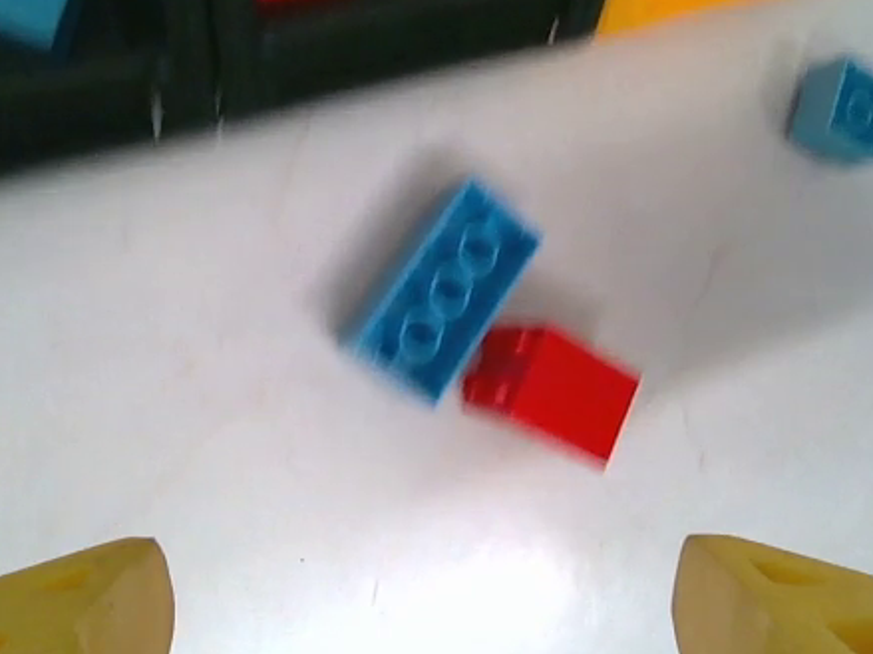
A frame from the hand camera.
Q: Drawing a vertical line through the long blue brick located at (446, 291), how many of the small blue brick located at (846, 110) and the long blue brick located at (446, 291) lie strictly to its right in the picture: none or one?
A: one
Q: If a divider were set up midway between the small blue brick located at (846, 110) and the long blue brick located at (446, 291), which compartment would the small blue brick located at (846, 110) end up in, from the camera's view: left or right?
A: right
